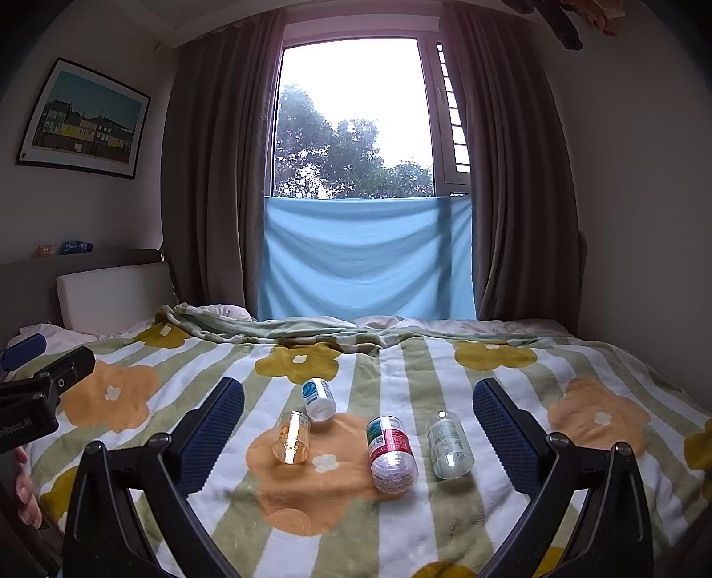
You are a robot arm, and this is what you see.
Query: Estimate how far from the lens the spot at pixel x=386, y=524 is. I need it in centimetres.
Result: 26.1 cm
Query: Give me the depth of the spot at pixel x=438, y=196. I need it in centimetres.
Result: 124.6 cm
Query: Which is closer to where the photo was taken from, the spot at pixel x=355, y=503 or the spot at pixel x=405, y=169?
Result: The spot at pixel x=355, y=503
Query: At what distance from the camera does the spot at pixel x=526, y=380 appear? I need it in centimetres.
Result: 53.3 cm
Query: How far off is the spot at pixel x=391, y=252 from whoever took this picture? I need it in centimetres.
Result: 130.4 cm
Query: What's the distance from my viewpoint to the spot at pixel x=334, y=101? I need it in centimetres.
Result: 119.5 cm
